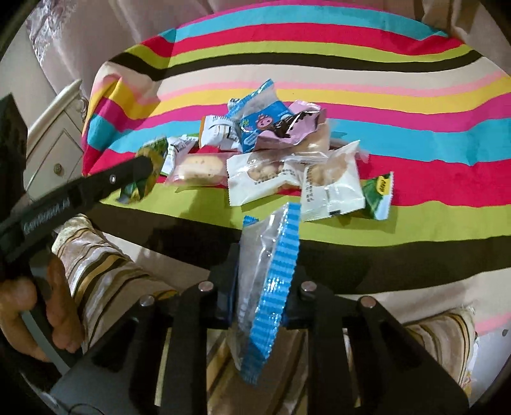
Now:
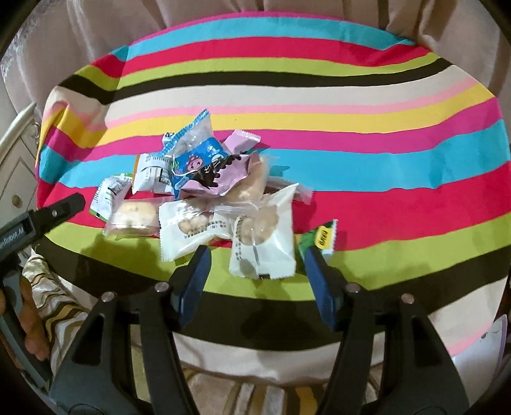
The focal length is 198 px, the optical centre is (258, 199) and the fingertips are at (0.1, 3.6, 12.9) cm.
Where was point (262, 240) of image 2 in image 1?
[333, 181]
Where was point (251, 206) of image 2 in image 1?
[321, 155]
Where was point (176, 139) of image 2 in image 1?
[241, 104]
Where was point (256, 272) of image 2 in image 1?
[327, 210]
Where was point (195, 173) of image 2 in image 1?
[266, 129]
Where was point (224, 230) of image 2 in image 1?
[294, 177]
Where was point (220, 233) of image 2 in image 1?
[290, 180]
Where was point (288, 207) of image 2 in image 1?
[353, 158]
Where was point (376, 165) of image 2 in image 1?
[420, 139]
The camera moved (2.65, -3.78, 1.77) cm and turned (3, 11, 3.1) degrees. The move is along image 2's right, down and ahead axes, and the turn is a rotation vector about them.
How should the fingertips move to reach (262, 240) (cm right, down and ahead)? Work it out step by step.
Match in image 1: (333, 181)
Lens distortion: small
Without the rotation = (333, 181) rotated by (-3, -11, -3.1) degrees = (291, 189)
Parallax in y = 189 - 240 = -51 px
Pixels from centre = 189 - 199 = -10 px
Depth = (focal length × move down - pixels from centre × move ahead) / parallax = (198 × (-3.78) - (-10) × 1.77) / (-51) = (-748.44 - (-17.7)) / (-51) = -730.74 / (-51) = 14.3 cm
Right of the camera = (x - centre x) × depth / focal length = (262 - 258) × 14.3 / 198 = 0.3 cm
Down from the camera = (y - centre y) × depth / focal length = (240 - 199) × 14.3 / 198 = 3.0 cm
Offset = (right, down, depth) - fingertips = (0.3, 3.0, 14.3) - (0.1, 3.6, 12.9) = (0.2, -0.6, 1.4) cm
Between the fingers? maybe
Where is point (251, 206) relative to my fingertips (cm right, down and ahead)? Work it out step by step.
Match in image 1: (321, 155)
Lens distortion: small
Without the rotation = (321, 155) rotated by (-3, -11, -3.1) degrees = (279, 165)
Parallax in y = 165 - 206 = -41 px
Pixels from centre = 165 - 199 = -34 px
Depth = (focal length × move down - pixels from centre × move ahead) / parallax = (198 × (-3.78) - (-34) × 1.77) / (-41) = (-748.44 - (-60.18)) / (-41) = -688.26 / (-41) = 16.8 cm
Right of the camera = (x - centre x) × depth / focal length = (251 - 258) × 16.8 / 198 = -0.6 cm
Down from the camera = (y - centre y) × depth / focal length = (206 - 199) × 16.8 / 198 = 0.6 cm
Offset = (right, down, depth) - fingertips = (-0.6, 0.6, 16.8) - (0.1, 3.6, 12.9) = (-0.7, -3.0, 3.9) cm
Between the fingers? no
